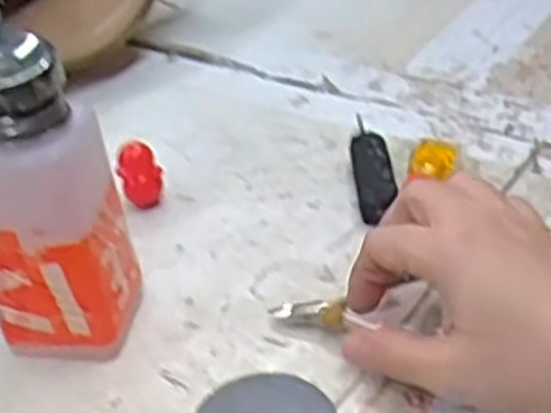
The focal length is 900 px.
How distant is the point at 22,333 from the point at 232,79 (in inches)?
10.69

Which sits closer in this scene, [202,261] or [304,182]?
[202,261]

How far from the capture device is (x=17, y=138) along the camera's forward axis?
352mm

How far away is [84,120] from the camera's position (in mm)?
380

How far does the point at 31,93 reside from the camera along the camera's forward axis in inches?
13.88

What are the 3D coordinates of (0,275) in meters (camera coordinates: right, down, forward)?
(-0.116, 0.029, 0.382)

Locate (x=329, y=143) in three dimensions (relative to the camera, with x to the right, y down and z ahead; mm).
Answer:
(32, -37, 539)

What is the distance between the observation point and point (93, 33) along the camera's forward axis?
0.61 metres

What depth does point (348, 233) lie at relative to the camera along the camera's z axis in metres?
0.47

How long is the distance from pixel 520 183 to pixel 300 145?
13.0 centimetres

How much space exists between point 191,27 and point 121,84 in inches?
3.69

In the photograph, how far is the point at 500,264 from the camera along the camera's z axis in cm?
33.3

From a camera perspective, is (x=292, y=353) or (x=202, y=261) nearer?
(x=292, y=353)

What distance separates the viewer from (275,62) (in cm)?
62.6

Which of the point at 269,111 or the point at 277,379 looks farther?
the point at 269,111

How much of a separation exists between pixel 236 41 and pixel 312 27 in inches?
2.25

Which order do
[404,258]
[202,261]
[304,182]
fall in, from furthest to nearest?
[304,182] → [202,261] → [404,258]

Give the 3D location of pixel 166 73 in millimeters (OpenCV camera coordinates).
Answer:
(-75, -91, 627)

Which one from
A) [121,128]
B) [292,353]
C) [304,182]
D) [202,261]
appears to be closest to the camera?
[292,353]

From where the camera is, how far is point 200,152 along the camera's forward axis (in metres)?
0.54

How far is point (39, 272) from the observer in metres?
0.38

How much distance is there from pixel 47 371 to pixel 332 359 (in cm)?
12.8

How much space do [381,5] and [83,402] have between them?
1.386 feet
